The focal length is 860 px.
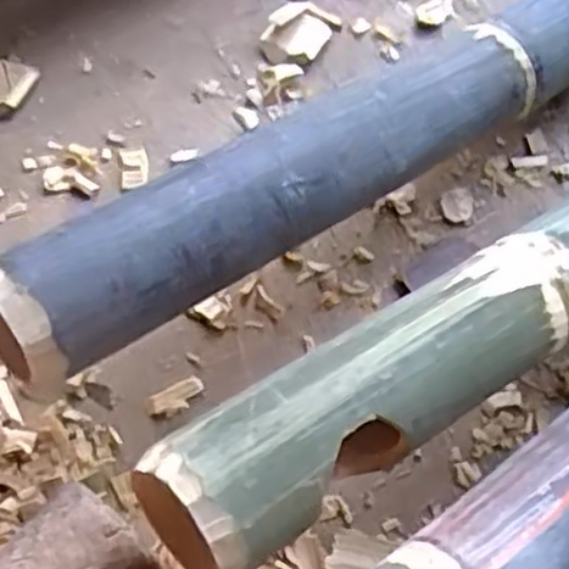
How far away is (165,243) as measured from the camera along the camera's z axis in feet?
1.35

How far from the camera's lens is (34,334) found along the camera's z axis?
385 millimetres

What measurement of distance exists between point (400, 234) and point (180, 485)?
0.27 m

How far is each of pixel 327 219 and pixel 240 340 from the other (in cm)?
9.6

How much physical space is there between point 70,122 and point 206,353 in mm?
197

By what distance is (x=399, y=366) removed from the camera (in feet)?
1.23

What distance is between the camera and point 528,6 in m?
0.55

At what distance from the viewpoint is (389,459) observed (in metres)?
0.40

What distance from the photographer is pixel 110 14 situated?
64.6cm

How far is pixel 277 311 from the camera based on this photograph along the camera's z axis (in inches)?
20.72

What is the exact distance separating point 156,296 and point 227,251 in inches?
1.76

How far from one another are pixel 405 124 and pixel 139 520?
0.26 metres

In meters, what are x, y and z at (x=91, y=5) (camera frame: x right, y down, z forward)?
(-0.138, -0.201, 0.648)

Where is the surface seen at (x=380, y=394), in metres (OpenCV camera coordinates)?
(0.042, 0.048, 0.368)

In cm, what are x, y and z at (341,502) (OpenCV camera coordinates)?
(3.2, 11.9, 46.4)

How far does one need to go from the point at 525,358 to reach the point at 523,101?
0.637 ft

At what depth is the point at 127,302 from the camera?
0.40 meters

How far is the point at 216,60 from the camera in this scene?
626mm
